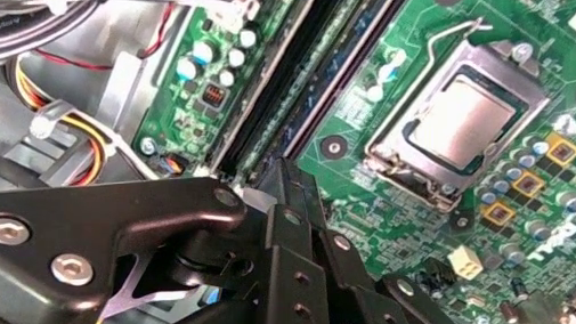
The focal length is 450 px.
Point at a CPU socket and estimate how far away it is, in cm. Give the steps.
Pixel: (441, 137)
Opposite edges: (398, 185), (512, 60)
Apparent size = √((512 - 398)² + (185 - 60)²) = 169 px
Real size ≈ 6.7 cm
Depth = focal length · real size / apparent size = 450 · 6.7 / 169 = 17.8 cm
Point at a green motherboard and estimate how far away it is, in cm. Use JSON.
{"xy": [462, 156], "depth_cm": 19.6}
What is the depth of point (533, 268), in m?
0.233
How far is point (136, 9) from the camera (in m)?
0.192
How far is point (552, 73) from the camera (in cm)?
17.9
